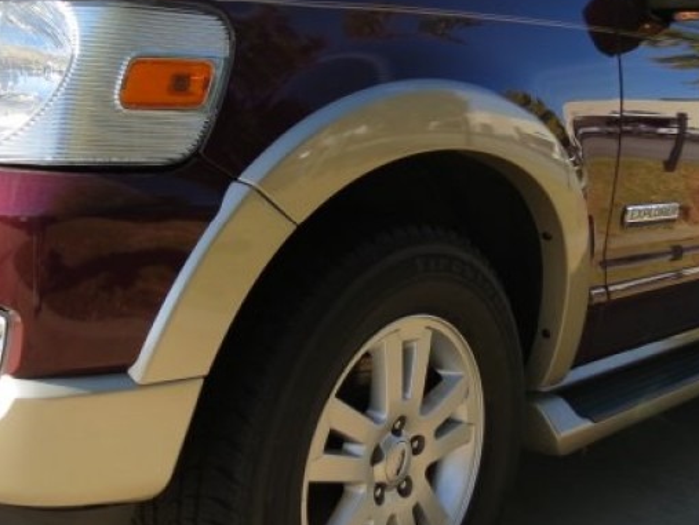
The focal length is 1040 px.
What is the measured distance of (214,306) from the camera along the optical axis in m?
1.63

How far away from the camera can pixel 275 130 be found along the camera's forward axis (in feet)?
5.54

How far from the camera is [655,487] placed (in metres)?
3.43

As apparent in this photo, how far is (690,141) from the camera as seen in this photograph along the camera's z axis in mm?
2830

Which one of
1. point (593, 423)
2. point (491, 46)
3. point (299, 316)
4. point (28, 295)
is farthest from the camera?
point (593, 423)

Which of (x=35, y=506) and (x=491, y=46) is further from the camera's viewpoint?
(x=491, y=46)

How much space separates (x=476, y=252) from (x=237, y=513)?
807mm

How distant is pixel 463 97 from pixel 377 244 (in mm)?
350

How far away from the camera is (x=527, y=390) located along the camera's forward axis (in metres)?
2.57

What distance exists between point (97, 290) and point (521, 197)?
1.17 m

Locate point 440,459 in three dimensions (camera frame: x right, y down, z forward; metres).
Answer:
(0.19, 0.42, 2.28)

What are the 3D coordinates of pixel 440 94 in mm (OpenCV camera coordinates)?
(170, -318, 1980)

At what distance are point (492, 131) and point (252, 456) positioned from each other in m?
0.83

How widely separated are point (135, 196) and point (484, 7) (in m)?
0.97

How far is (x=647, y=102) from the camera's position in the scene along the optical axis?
2633 mm

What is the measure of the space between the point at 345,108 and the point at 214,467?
25.5 inches

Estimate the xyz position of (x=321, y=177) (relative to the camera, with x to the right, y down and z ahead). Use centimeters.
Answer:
(-5, -14, 176)

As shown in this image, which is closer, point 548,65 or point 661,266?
point 548,65

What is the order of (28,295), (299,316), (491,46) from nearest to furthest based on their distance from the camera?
(28,295)
(299,316)
(491,46)

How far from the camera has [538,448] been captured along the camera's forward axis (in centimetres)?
252

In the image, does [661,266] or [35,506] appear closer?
[35,506]

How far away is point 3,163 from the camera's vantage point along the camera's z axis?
150cm

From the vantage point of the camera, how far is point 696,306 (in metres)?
3.17
